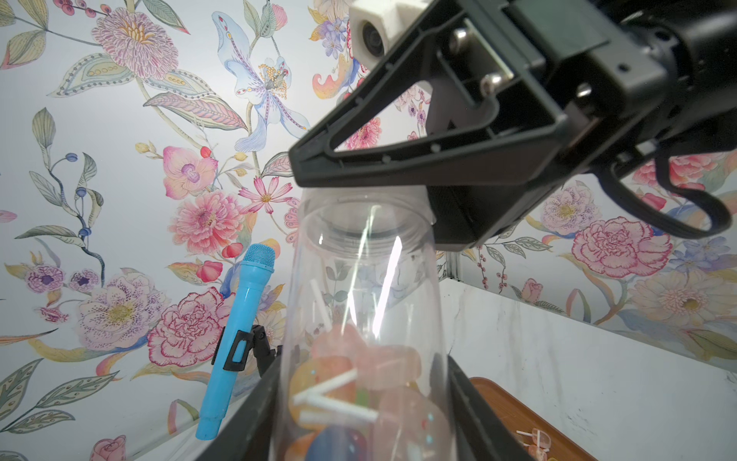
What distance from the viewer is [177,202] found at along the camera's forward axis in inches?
18.27

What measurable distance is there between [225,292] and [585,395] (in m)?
0.666

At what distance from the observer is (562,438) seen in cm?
35.9

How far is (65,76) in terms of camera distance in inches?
14.77

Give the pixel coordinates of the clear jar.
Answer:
[359,279]

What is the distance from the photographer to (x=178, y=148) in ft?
1.503

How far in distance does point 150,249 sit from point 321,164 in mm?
513

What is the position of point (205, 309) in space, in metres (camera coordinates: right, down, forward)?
(-0.311, 0.154, 0.503)

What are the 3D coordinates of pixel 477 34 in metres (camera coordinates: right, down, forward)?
(0.033, -0.052, 0.075)

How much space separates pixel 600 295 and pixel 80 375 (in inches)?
40.82

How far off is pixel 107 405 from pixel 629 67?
27.41 inches

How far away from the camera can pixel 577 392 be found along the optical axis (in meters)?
0.430

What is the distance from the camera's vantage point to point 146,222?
441 mm

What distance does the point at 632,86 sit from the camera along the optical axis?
6.2 cm

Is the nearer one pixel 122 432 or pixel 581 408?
pixel 581 408

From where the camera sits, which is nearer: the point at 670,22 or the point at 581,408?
the point at 670,22

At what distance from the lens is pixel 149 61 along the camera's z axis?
0.427 m
